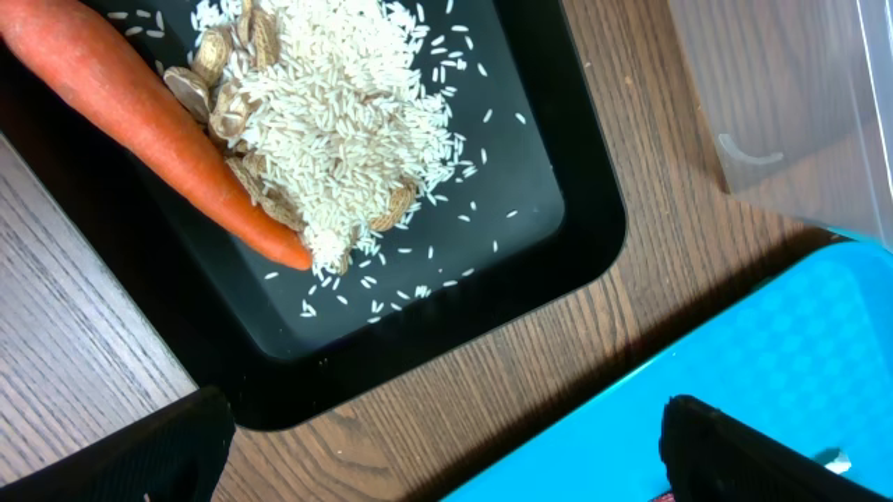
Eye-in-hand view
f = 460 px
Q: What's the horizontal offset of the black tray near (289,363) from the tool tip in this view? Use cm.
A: 7.7 cm to the left.
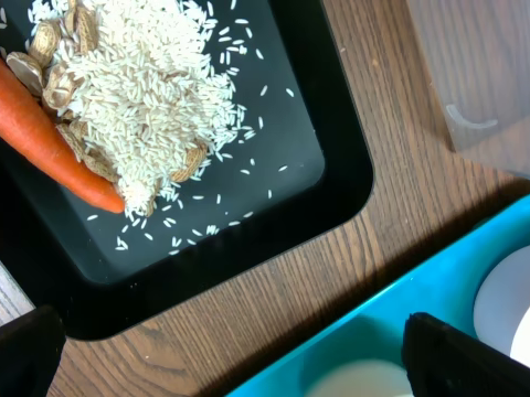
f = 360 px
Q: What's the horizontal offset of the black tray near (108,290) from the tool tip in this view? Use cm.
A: 7.7 cm to the left.
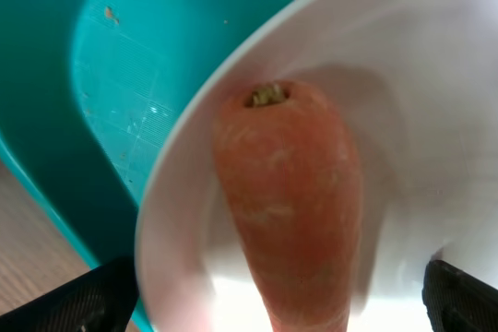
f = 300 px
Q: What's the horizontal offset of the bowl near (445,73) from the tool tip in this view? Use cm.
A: 4.1 cm to the right.
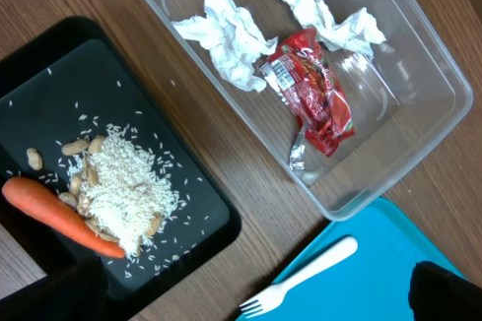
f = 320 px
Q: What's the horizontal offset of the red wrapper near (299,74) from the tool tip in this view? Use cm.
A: 4.2 cm to the right.
